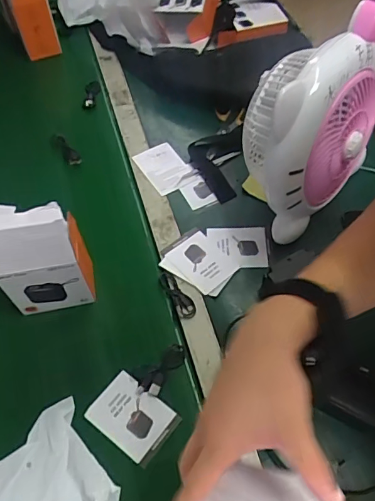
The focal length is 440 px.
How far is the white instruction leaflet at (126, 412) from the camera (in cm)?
54.7
